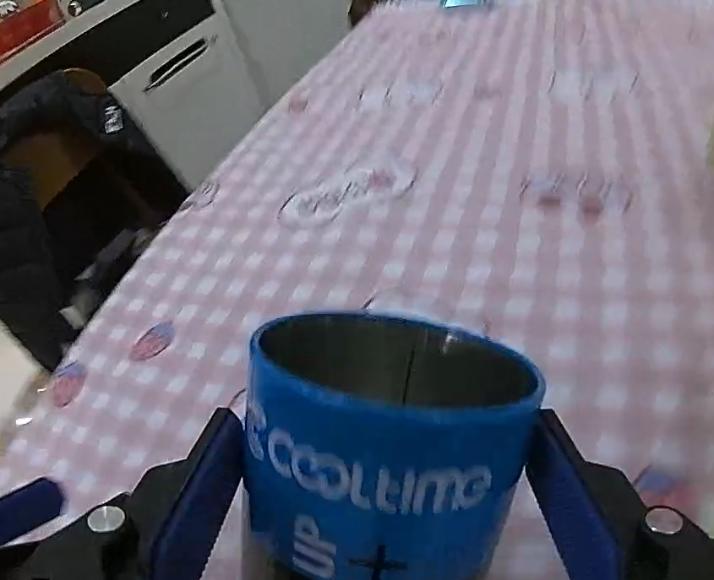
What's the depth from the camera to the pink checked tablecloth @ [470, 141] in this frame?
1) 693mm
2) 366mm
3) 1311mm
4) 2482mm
2
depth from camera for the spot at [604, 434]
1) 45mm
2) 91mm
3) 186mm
3
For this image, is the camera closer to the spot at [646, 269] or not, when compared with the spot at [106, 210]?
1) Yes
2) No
1
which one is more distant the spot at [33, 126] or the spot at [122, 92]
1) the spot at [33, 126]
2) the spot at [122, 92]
2
